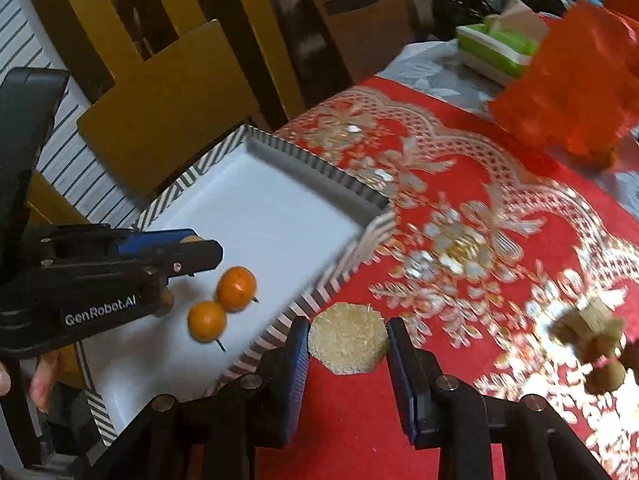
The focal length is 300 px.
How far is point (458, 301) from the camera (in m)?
0.21
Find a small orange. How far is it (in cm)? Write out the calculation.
Pixel: (237, 284)
Opposite edges: (222, 275), (249, 302)
Size in the image = sqrt((249 - 222)^2 + (302 - 275)^2) = 38 px
Real size ≈ 3.0 cm
Distance from the camera = focal length * real size / size in the image = 300 * 3.0 / 38 = 23.7 cm
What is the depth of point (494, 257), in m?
0.22
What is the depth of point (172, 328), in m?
0.24
